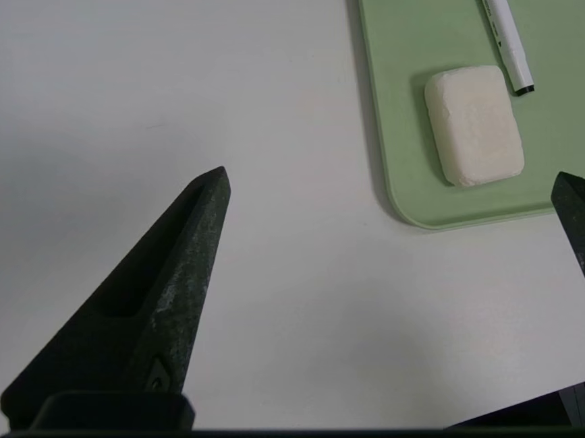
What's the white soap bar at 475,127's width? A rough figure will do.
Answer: 6 centimeters
